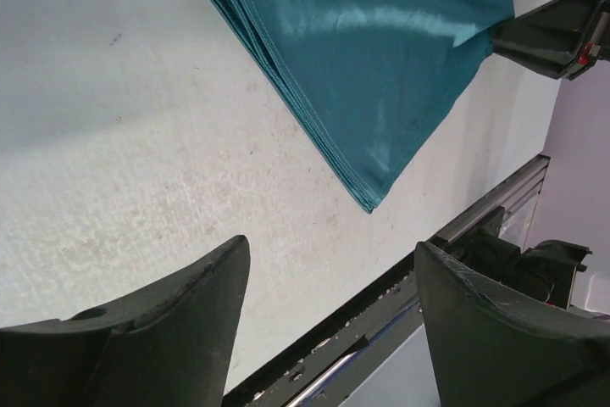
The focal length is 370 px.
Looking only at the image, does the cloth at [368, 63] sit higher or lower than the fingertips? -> higher
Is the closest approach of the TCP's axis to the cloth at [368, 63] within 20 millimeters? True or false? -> false
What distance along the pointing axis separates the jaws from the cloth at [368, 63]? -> 174 millimeters
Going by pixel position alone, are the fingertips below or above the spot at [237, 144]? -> below
